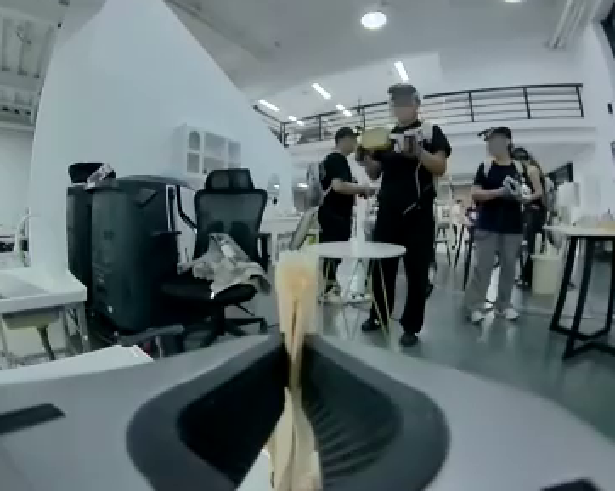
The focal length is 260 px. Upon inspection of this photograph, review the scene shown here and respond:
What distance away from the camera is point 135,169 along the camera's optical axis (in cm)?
230.3

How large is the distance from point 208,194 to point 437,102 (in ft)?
18.944

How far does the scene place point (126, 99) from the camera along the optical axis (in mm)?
2050

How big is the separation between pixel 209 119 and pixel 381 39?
4.973 meters

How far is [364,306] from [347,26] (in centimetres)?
623.2

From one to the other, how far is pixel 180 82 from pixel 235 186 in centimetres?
216.0

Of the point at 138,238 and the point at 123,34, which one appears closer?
the point at 138,238

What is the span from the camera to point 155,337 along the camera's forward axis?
0.350m

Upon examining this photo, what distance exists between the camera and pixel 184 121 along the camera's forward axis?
277.1cm

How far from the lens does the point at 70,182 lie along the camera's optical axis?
1.570 metres

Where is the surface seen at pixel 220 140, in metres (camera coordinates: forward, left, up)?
(3.150, 1.190, 1.409)

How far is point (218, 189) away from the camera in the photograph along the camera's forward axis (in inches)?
67.33

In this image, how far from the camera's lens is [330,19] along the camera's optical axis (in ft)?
15.114

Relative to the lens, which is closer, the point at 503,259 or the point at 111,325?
the point at 111,325

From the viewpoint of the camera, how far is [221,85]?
3239 mm

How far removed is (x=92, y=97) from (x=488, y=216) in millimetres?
3670

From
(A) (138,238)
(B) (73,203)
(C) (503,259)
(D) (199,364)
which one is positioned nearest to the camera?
(D) (199,364)

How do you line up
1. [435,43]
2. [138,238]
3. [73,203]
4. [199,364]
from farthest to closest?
[435,43], [73,203], [138,238], [199,364]

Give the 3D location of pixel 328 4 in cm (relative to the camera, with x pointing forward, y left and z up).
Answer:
(418.6, -52.1, 529.7)

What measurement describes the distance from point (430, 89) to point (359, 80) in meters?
2.090

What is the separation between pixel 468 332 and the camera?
170.4 centimetres

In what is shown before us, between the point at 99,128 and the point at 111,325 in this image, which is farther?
the point at 99,128

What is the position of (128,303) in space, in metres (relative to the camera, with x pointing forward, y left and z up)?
(1.317, 1.041, -0.366)
